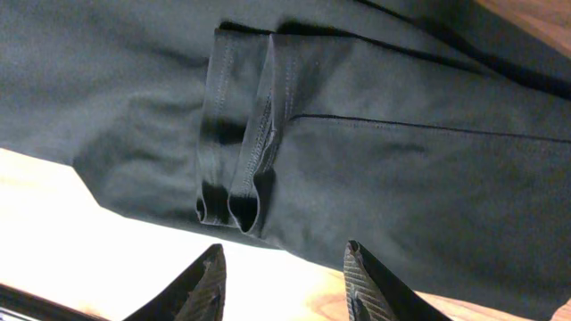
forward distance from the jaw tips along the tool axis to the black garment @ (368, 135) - 10.0 centimeters
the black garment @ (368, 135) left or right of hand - right
